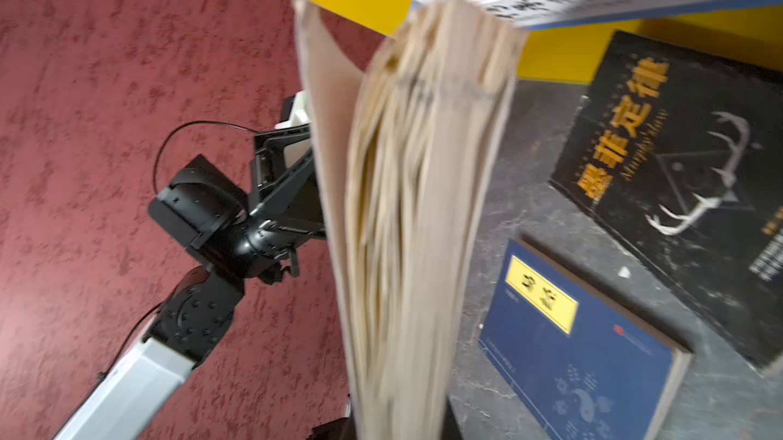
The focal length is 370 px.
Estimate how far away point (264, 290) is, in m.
0.707
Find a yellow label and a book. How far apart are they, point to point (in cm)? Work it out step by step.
Yellow label: pixel (553, 302), depth: about 34.8 cm
Book: pixel (589, 366), depth: about 30.5 cm
Offset in the image plane: about 3.8 cm
Depth offset = 34.8 - 30.5 = 4.3 cm
Total distance = sqrt(offset in the image plane^2 + depth offset^2) = sqrt(3.8^2 + 4.3^2) = 5.7 cm
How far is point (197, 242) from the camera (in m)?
0.349
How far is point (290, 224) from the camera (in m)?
0.299
